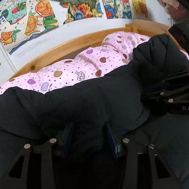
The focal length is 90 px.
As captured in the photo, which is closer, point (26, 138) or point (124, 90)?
point (26, 138)

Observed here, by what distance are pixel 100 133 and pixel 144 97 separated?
93 millimetres

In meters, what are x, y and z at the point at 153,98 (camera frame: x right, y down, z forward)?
(0.093, 0.004, 0.119)

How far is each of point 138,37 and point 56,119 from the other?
34.1 cm

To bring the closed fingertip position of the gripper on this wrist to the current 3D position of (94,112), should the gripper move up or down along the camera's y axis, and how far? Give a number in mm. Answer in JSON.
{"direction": "up", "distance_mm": 22}

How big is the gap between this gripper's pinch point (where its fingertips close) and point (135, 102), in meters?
0.079

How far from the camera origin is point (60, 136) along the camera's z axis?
0.250 ft

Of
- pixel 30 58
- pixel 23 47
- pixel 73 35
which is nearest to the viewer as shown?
pixel 23 47

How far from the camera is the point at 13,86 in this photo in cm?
13.0

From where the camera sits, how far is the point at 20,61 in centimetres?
28.0

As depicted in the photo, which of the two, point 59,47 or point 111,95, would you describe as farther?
point 59,47

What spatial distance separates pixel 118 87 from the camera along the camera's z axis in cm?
12.9

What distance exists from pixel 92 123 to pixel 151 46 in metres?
0.223

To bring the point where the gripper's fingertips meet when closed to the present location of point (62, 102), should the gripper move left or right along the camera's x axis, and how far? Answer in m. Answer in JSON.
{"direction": "left", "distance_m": 0.033}

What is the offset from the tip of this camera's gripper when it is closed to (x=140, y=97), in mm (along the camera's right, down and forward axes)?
(83, -41, 7)

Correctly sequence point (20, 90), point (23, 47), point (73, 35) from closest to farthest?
point (20, 90) < point (23, 47) < point (73, 35)

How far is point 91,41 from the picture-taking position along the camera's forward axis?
363 mm

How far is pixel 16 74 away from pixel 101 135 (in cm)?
38.2

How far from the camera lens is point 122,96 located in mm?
125

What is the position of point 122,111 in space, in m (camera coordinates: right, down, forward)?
(0.039, 0.022, 0.118)

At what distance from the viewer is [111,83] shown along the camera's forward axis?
0.429 ft

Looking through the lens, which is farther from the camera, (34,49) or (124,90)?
(34,49)

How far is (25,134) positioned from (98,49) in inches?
9.28

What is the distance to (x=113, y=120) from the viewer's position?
0.113 meters

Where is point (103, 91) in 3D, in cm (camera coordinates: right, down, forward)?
(1.2, -0.4, 11.9)

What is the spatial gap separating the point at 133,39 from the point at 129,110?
10.04 inches

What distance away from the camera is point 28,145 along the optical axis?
5.7 centimetres
